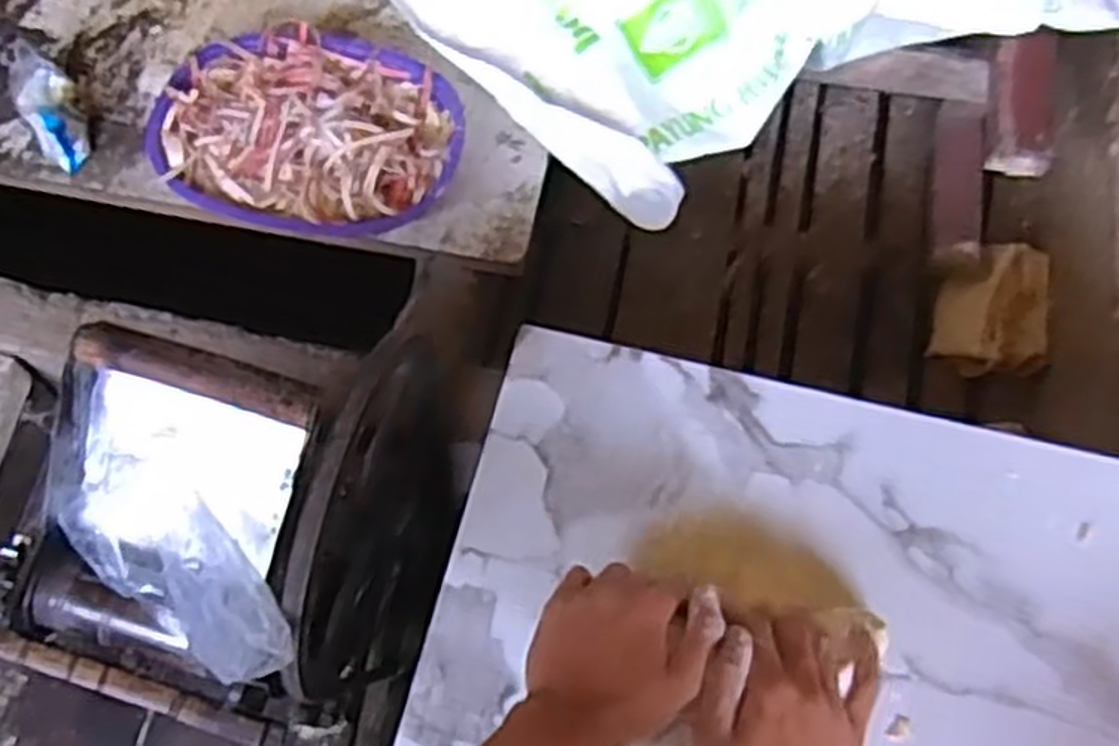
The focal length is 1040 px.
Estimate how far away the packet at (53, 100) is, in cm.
106.8
